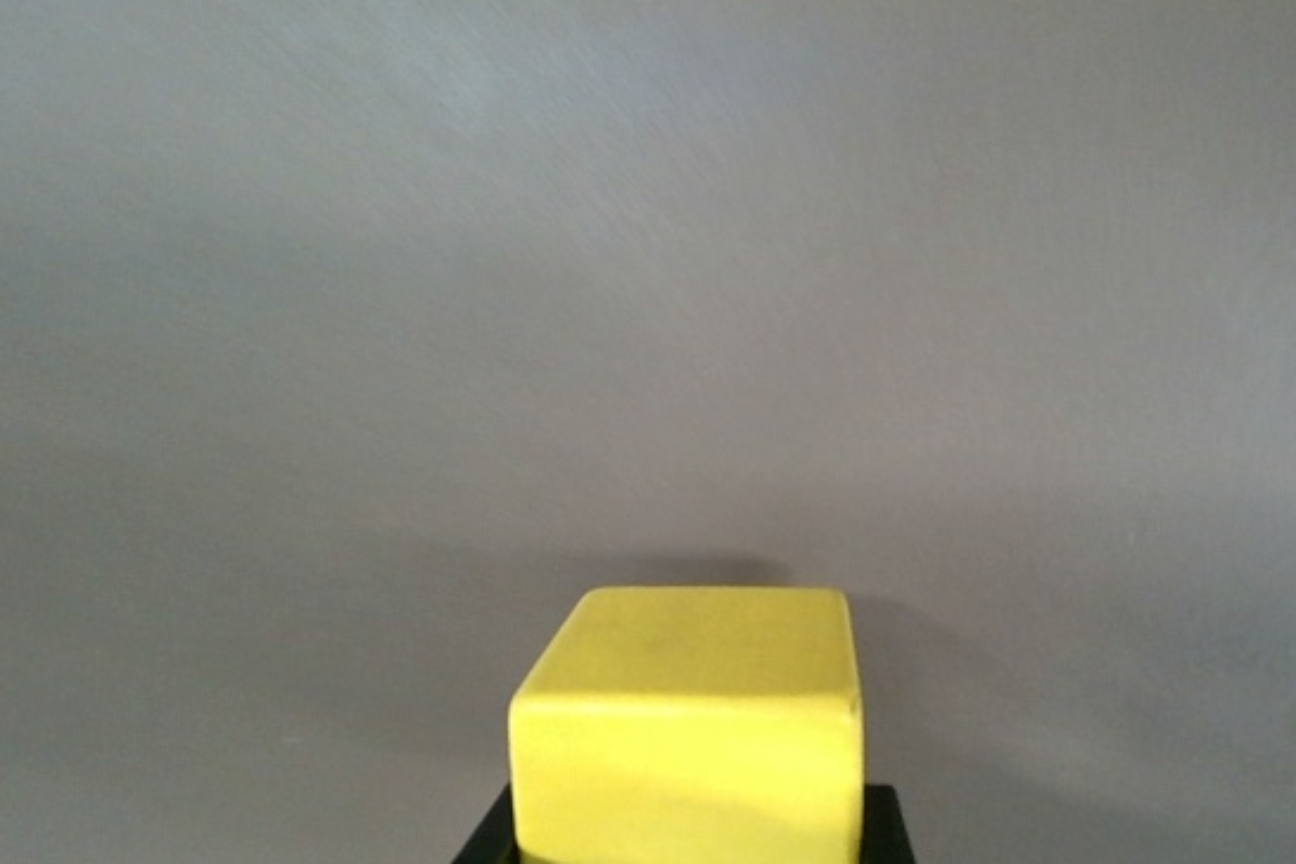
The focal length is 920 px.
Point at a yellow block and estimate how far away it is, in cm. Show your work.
Pixel: (689, 734)
Opposite edges: (513, 792), (860, 792)
Size in the image = 860 - 513 = 347 px
Real size ≈ 5.0 cm
Distance from the camera = focal length × real size / size in the image = 920 × 5.0 / 347 = 13.3 cm
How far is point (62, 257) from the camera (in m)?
0.19
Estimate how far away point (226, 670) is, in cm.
20.7
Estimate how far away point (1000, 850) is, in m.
0.20
